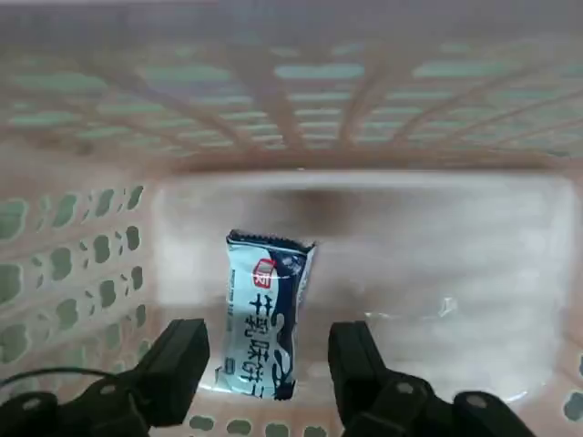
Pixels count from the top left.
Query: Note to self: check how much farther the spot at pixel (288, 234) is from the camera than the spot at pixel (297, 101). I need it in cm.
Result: 12.1 cm
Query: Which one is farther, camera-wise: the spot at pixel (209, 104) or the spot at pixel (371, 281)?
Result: The spot at pixel (371, 281)
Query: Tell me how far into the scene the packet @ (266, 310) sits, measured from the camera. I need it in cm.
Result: 18.8 cm
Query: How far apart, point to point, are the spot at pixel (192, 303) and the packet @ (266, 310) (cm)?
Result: 5.2 cm
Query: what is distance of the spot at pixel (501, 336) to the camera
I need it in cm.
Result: 20.4 cm
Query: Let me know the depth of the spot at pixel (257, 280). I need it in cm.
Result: 18.7 cm
